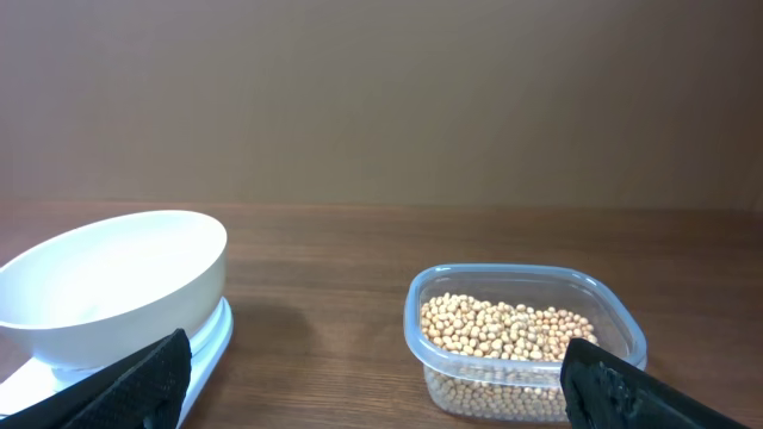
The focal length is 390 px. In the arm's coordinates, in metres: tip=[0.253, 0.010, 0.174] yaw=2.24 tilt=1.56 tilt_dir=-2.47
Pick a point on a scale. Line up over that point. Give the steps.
Scale: at (38, 380)
Where the gripper would land: below the image
Offset right in the image: about -0.269 m
Offset up in the image: about 0.142 m
Image right, in the arm's axes = (cos(yaw), sin(yaw)) = (cos(2.24), sin(2.24)) = (-0.620, 0.784)
Image up, in the arm's axes = (-sin(yaw), cos(yaw)) = (-0.784, -0.620)
Move = offset right * image right + offset up * image up = -0.269 * (-0.620, 0.784) + 0.142 * (-0.784, -0.620) = (0.055, -0.299) m
Goal = tip + move = (0.253, 0.010) + (0.055, -0.299) = (0.308, -0.289) m
Length of the move = sqrt(0.055^2 + (-0.299)^2) = 0.304 m
Lined up already (within 0.02 m)? 0.304 >= 0.02, so no
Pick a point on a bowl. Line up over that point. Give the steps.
Bowl: at (117, 284)
Where the gripper would land: below the image
Offset right in the image: about -0.250 m
Offset up in the image: about 0.226 m
Image right, in the arm's axes = (cos(yaw), sin(yaw)) = (cos(2.24), sin(2.24)) = (-0.620, 0.784)
Image up, in the arm's axes = (-sin(yaw), cos(yaw)) = (-0.784, -0.620)
Move = offset right * image right + offset up * image up = -0.250 * (-0.620, 0.784) + 0.226 * (-0.784, -0.620) = (-0.022, -0.336) m
Goal = tip + move = (0.253, 0.010) + (-0.022, -0.336) = (0.231, -0.326) m
Length of the move = sqrt((-0.022)^2 + (-0.336)^2) = 0.337 m
Lined up already (within 0.02 m)? 0.337 >= 0.02, so no
